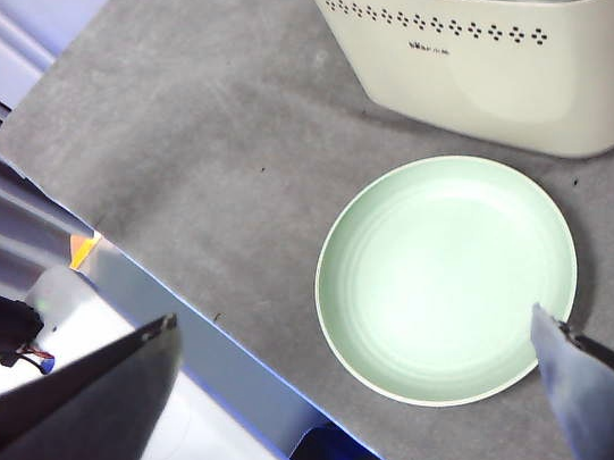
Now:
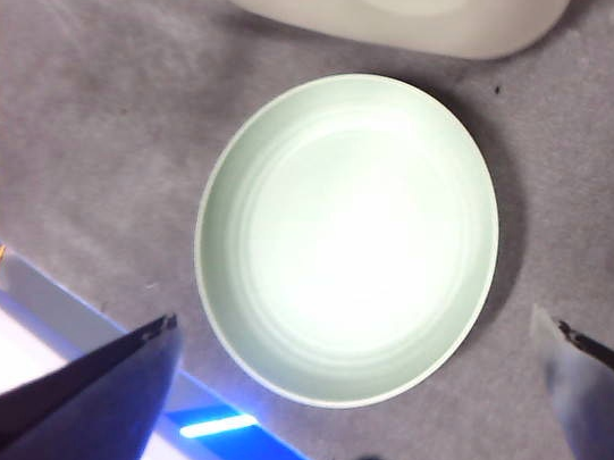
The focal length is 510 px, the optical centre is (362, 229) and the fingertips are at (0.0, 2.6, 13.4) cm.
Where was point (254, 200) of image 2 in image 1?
[367, 243]
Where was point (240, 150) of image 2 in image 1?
[361, 203]
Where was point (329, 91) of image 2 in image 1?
[442, 167]
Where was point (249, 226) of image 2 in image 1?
[359, 261]
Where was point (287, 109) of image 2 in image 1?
[404, 177]
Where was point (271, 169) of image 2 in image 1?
[384, 221]
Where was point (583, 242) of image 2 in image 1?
out of view
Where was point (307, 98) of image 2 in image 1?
[423, 170]
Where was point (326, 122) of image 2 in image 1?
[434, 190]
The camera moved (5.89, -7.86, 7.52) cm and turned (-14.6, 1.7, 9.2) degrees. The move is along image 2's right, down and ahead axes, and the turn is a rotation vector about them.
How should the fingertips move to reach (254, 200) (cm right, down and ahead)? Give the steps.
In image 1: (367, 243)
Lens distortion: small
Without the rotation = (367, 243) rotated by (14.6, -1.7, -9.2) degrees = (343, 112)
Disparity in x = 343 - 254 = 89 px
Pixels from centre = 343 - 362 = -19 px
Depth = (focal length * move right - pixels from centre * move ahead) / disparity = (510 * 5.89 - (-19) * 7.52) / 89 = (3003.9 - (-142.88)) / 89 = 3146.78 / 89 = 35.4 cm
Right of the camera = (x - centre x) * depth / focal length = (254 - 362) * 35.4 / 510 = -7.5 cm
Down from the camera = (y - centre y) * depth / focal length = (200 - 229) * 35.4 / 510 = -2.0 cm
Offset = (right, down, depth) - fingertips = (-7.5, -2.0, 35.4) - (0.0, 2.6, 13.4) = (-7.5, -4.6, 22.0) cm
If I closed now, would that point be between the fingertips? no
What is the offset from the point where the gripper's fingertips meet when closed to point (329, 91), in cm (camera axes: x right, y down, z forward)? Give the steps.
In image 1: (442, 167)
Lens distortion: small
Without the rotation = (442, 167) rotated by (14.6, -1.7, -9.2) degrees = (409, 17)
Disparity in x = 409 - 329 = 80 px
Pixels from centre = 409 - 362 = 47 px
Depth = (focal length * move right - pixels from centre * move ahead) / disparity = (510 * 5.89 - 47 * 7.52) / 80 = (3003.9 - 353.44) / 80 = 2650.46 / 80 = 33.1 cm
Right of the camera = (x - centre x) * depth / focal length = (329 - 362) * 33.1 / 510 = -2.1 cm
Down from the camera = (y - centre y) * depth / focal length = (91 - 229) * 33.1 / 510 = -9.0 cm
Offset = (right, down, depth) - fingertips = (-2.1, -9.0, 33.1) - (0.0, 2.6, 13.4) = (-2.1, -11.6, 19.7) cm
If I closed now, would that point be between the fingertips? no
